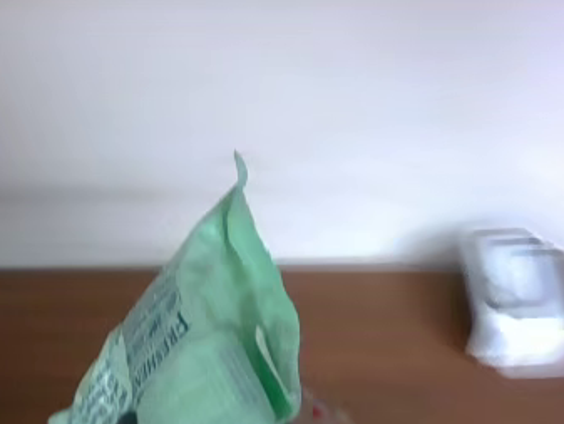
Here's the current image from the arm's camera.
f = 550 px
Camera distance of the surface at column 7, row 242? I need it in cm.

63.3 cm.

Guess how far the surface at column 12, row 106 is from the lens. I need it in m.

0.497 m.

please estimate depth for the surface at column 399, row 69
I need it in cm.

49.4 cm.

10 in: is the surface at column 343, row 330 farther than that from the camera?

Yes.

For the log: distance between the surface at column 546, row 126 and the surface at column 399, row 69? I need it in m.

0.160 m.

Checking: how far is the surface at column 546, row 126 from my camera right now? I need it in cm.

54.7 cm.

